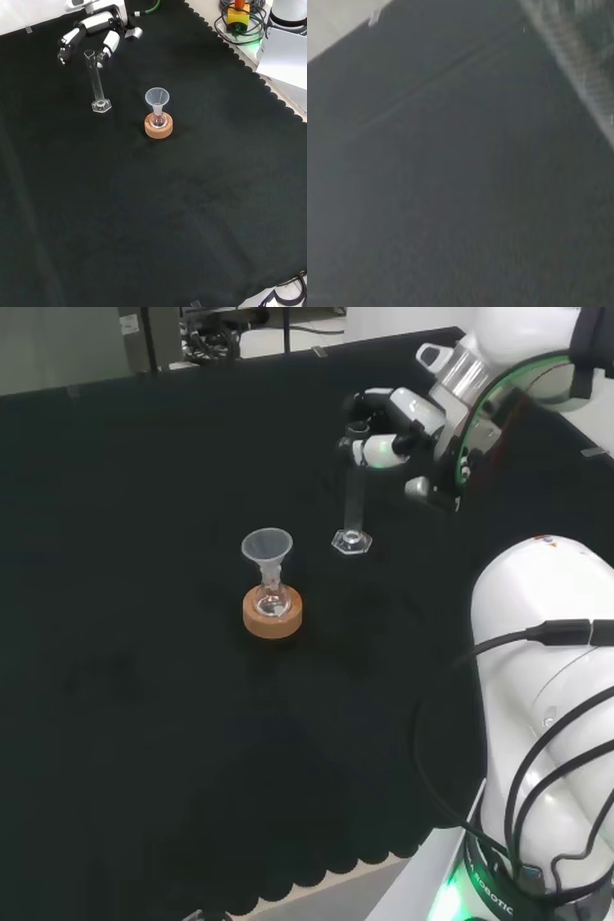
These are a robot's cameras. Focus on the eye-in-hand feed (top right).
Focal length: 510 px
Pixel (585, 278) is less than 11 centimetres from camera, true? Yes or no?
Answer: no
